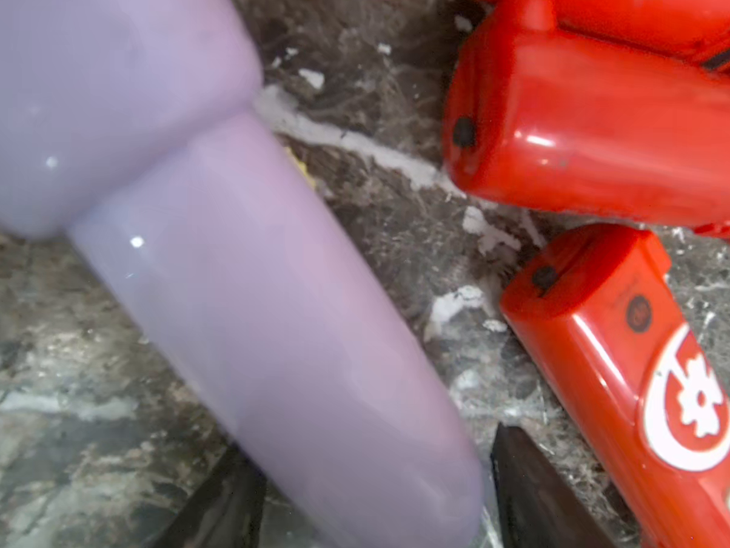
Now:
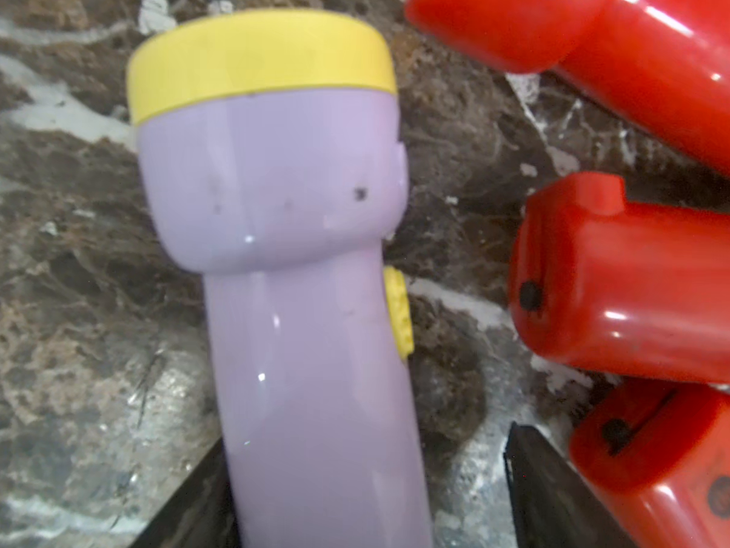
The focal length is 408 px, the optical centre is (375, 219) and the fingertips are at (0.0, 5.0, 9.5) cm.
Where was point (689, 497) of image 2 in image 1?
[605, 322]
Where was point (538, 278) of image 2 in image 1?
[472, 114]
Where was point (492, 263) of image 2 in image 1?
[426, 120]
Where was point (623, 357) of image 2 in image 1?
[551, 187]
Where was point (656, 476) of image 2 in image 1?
[580, 302]
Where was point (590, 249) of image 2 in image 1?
[523, 66]
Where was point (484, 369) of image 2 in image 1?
[417, 229]
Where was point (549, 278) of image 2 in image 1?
[483, 110]
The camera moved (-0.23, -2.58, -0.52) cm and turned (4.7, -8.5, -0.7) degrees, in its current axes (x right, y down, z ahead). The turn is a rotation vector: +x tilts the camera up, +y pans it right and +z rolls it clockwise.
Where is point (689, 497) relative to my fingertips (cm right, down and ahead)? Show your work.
Same point in image 1: (605, 322)
Lens distortion: small
Without the rotation = (605, 322) rotated by (-4.7, 8.5, 0.7) degrees = (699, 375)
Shift in y = 375 - 497 = -122 px
Pixels from centre = 375 - 219 = 156 px
Depth = (focal length * move down - pixels from centre * move ahead) / shift = (408 * (-2.58) - 156 * (-0.52)) / (-122) = (-1052.64 - (-81.12)) / (-122) = -971.52 / (-122) = 8.0 cm
Right of the camera ≈ 6.1 cm
Down from the camera ≈ 5.1 cm
From the fingertips = (right, down, depth) - fingertips = (6.1, 5.1, 8.0) - (0.0, 5.0, 9.5) = (6.1, 0.1, -1.5) cm
Between the fingers? no
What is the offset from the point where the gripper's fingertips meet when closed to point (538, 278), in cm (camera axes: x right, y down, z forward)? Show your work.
Same point in image 1: (472, 114)
Lens distortion: small
Without the rotation = (472, 114) rotated by (-4.7, 8.5, 0.7) degrees = (538, 147)
Shift in y = 147 - 278 = -131 px
Pixels from centre = 147 - 219 = -72 px
Depth = (focal length * move down - pixels from centre * move ahead) / shift = (408 * (-2.58) - (-72) * (-0.52)) / (-131) = (-1052.64 - 37.44) / (-131) = -1090.08 / (-131) = 8.3 cm
Right of the camera = (x - centre x) * depth / focal length = (538 - 375) * 8.3 / 408 = 3.3 cm
Down from the camera = (y - centre y) * depth / focal length = (278 - 219) * 8.3 / 408 = 1.2 cm
From the fingertips = (right, down, depth) - fingertips = (3.3, 1.2, 8.3) - (0.0, 5.0, 9.5) = (3.3, -3.8, -1.2) cm
Between the fingers? no
